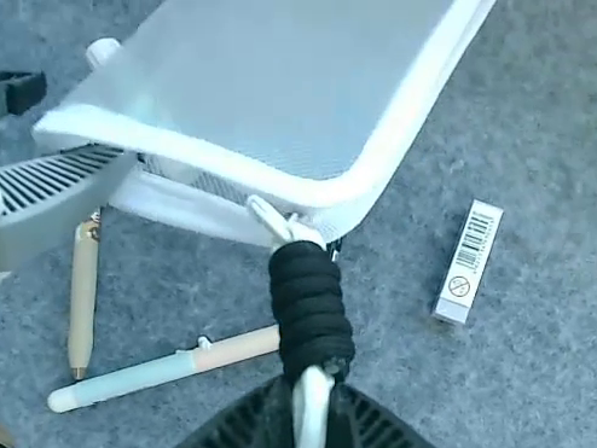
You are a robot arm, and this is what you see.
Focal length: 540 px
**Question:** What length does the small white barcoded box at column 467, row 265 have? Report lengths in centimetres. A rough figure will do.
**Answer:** Roughly 6cm

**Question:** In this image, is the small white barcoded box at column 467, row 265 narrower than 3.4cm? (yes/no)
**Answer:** Yes

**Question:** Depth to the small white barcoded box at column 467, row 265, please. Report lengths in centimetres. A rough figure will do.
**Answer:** Roughly 26cm

